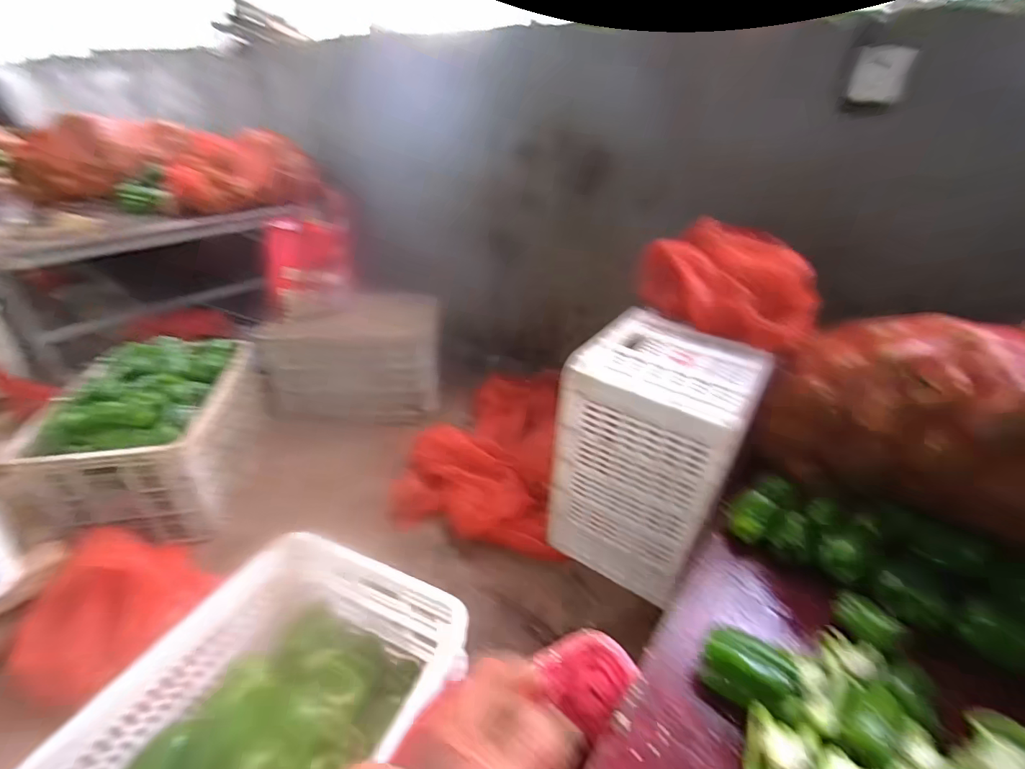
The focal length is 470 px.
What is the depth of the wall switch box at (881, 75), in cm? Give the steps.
Edges: (845, 98), (918, 50)
Physical span: about 16.8 cm
Span in the image = sqrt((918 - 845)^2 + (98 - 50)^2) = 87 px
Distance from the camera = focal length * physical span / span in the image = 470 * 16.8 / 87 = 90.8 cm
